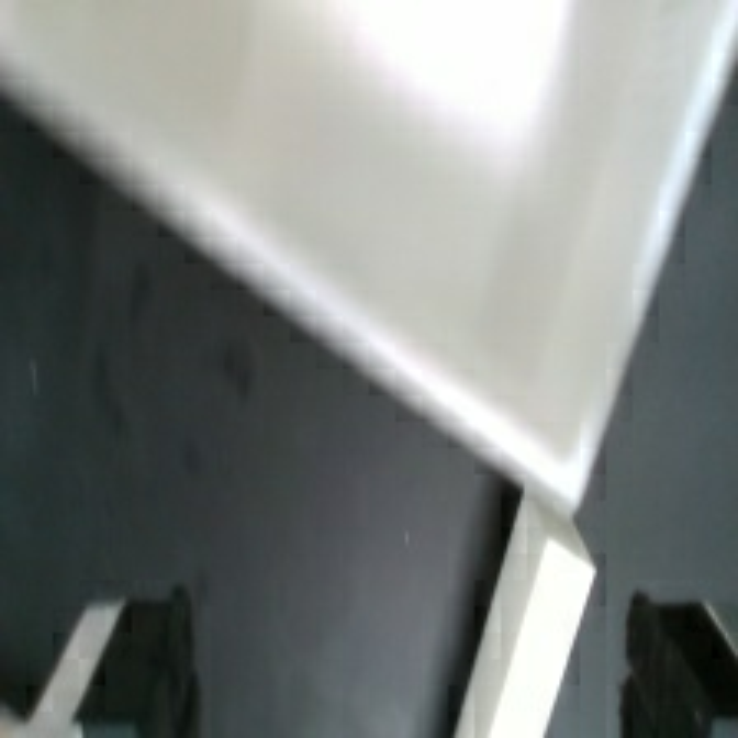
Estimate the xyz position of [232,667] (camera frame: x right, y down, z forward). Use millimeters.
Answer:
(-66, 80, 244)

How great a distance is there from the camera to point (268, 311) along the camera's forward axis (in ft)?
0.713

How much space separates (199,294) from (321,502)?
7.2 centimetres

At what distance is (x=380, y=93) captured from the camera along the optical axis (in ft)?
0.680

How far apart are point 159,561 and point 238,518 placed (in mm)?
38

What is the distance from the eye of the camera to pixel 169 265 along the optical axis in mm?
214

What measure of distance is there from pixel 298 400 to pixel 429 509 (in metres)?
0.064

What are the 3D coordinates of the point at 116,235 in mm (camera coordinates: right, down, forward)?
(-105, -29, 212)

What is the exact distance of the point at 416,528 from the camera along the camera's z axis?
23.3 centimetres

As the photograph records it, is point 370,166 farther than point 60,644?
No

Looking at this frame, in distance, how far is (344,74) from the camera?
0.674ft

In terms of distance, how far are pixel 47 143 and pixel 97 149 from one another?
0.019 m

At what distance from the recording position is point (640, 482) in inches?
9.03

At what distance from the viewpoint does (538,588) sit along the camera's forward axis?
20.7 cm

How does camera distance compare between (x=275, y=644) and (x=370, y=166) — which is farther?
(x=275, y=644)

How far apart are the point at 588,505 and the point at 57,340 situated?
0.232m

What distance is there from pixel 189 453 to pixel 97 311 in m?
0.050

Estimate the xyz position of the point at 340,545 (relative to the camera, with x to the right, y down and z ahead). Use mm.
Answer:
(-15, 46, 234)

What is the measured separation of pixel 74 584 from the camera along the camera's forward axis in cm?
23.8

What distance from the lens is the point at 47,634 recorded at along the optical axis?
0.793 ft
